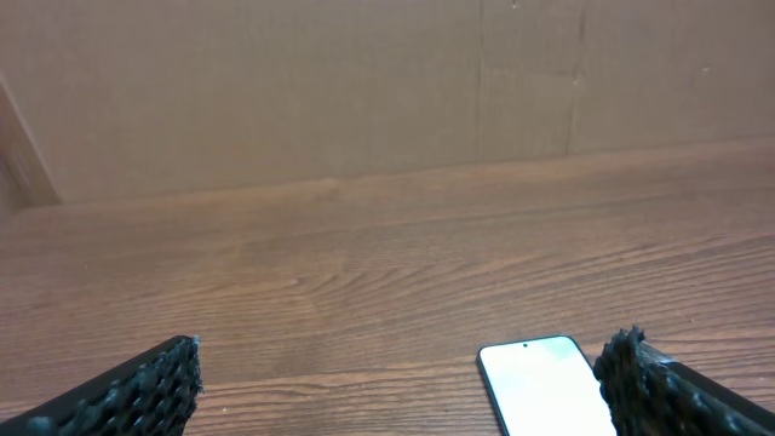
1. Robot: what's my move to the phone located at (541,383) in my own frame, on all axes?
Right 10.6cm, then down 14.8cm, then forward 12.2cm.
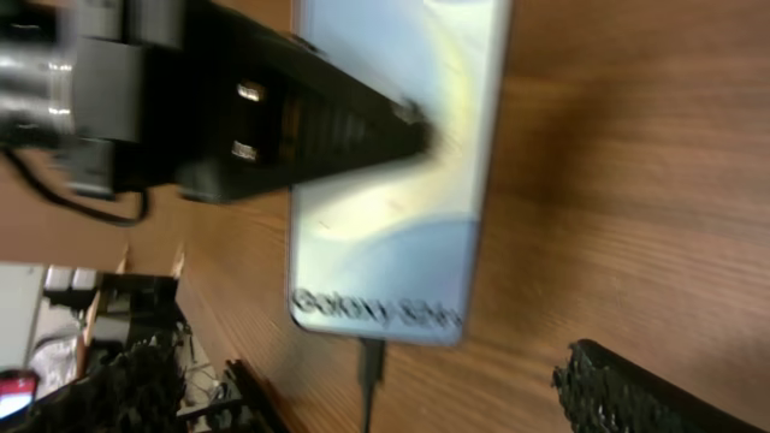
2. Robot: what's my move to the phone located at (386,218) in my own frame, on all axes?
Right 0.2cm, then up 0.5cm, then forward 6.9cm.
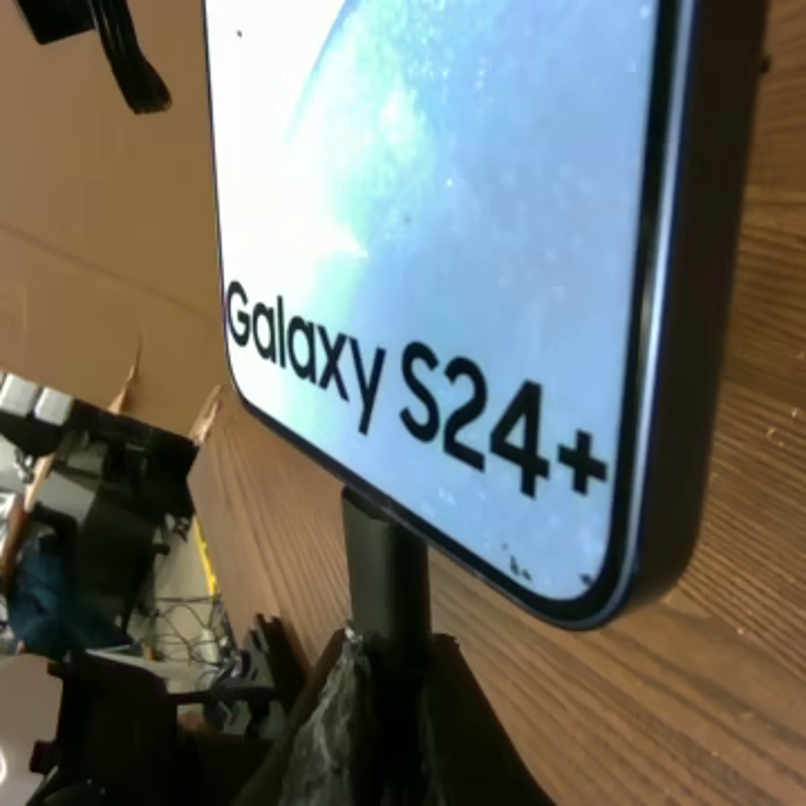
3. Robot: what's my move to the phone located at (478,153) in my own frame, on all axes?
Right 0.5cm, then up 6.5cm, then back 1.0cm.
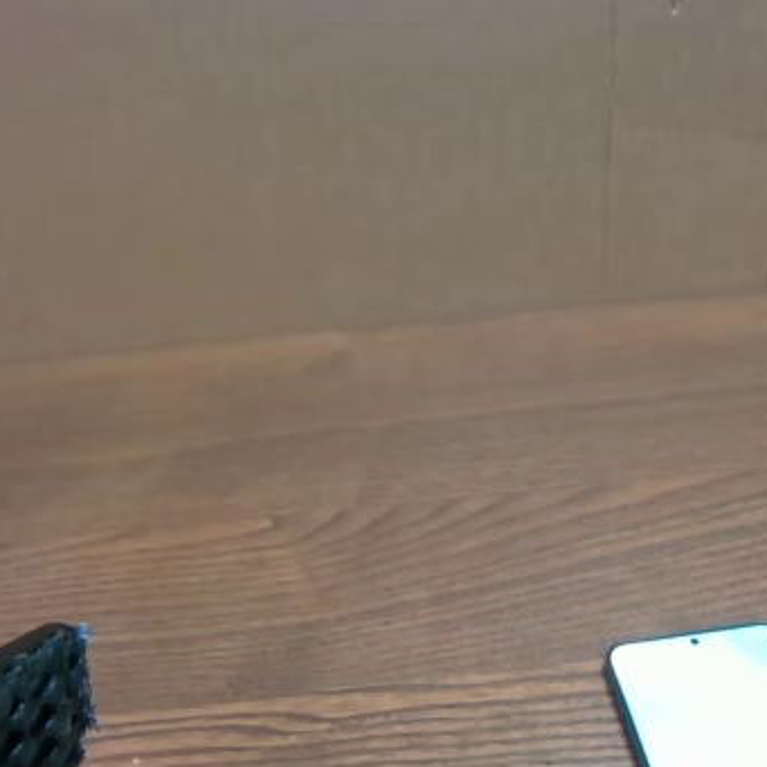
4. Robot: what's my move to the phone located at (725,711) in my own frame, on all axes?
Right 10.6cm, then down 14.8cm, then forward 12.2cm.
